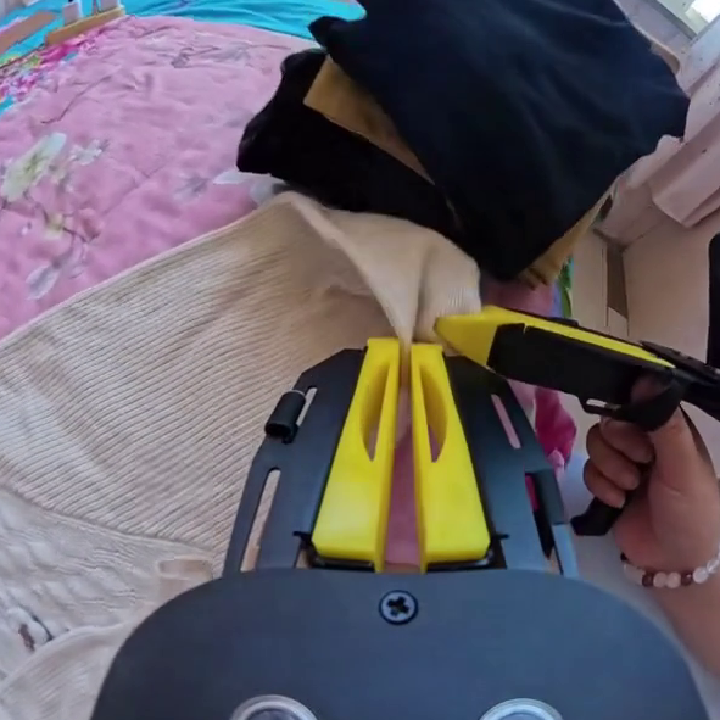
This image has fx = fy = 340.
### Looking at this photo, what's the depth of the point at (127, 240)?
25.1 cm

### Looking at this photo, what's the depth of the point at (391, 174)?
21.2 cm

### Looking at this photo, what's the depth of the point at (127, 485)?
18.5 cm

